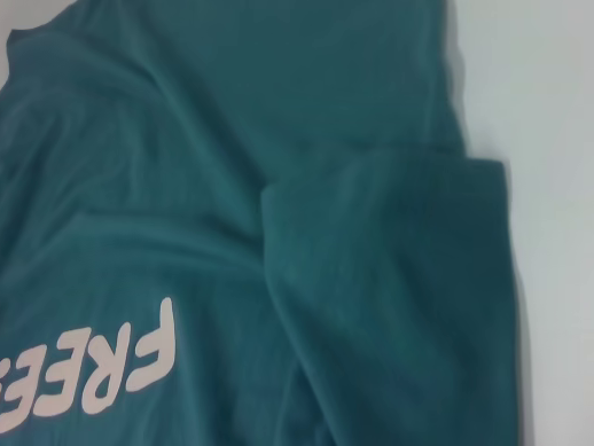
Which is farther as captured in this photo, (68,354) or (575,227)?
(68,354)

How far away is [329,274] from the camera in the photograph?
284 mm

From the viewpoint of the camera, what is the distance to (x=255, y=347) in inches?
12.52

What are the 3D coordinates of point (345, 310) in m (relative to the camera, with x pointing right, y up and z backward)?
(0.019, -0.034, -0.274)

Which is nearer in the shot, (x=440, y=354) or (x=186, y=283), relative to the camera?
(x=440, y=354)

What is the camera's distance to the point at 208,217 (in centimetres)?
39.2

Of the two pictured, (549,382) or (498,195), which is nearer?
(549,382)

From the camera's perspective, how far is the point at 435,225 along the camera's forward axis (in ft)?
0.911

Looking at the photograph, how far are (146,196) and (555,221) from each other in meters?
0.271

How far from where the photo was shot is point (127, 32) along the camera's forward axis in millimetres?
584

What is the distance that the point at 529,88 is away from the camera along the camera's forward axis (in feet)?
0.993

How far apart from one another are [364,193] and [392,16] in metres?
0.135

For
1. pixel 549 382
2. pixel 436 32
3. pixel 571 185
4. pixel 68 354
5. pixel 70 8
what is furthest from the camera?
pixel 70 8

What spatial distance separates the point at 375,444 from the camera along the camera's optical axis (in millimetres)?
251

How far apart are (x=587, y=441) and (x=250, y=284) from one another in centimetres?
17.1

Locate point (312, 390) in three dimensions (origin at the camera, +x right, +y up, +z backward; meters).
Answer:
(0.006, -0.066, -0.274)

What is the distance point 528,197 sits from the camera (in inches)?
10.80

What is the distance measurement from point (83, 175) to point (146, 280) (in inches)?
6.15

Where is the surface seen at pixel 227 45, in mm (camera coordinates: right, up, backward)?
(-48, 124, -484)

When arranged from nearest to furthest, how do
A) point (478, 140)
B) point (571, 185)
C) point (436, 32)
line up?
point (571, 185) → point (478, 140) → point (436, 32)

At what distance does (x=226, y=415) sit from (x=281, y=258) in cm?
7.3

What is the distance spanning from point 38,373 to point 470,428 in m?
0.284

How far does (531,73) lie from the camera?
30.6 centimetres
